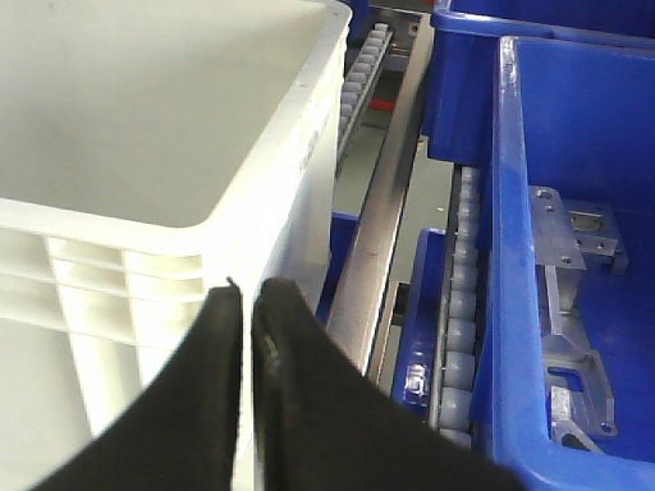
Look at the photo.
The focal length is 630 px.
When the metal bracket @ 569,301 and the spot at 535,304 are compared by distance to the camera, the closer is the spot at 535,304.
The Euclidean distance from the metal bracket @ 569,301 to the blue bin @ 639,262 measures 11 cm.
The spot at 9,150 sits 50 cm from the camera.
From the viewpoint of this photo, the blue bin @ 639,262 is 55 cm away.
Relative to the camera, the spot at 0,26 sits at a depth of 45 cm.
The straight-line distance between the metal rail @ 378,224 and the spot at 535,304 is 28 cm.
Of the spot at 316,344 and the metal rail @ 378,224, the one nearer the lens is the spot at 316,344.
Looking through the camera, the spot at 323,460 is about 6 cm away.
